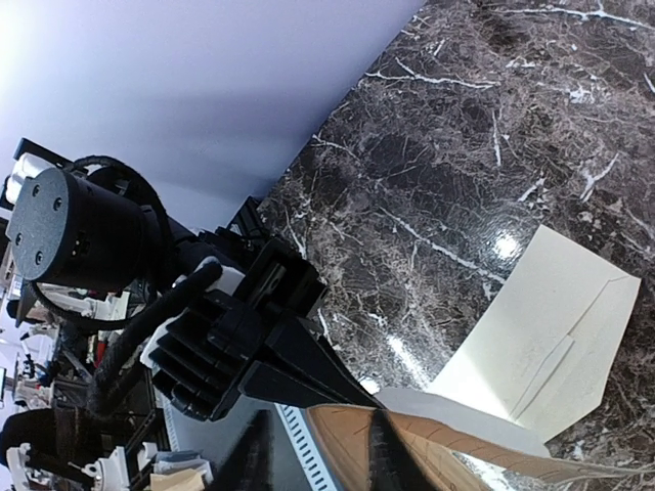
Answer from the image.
In the photo, the envelope @ (530, 367) is found to the right of the gripper.
The forward offset of the envelope @ (530, 367) from the gripper's fingertips along the gripper's pointing direction is 13.6 centimeters.
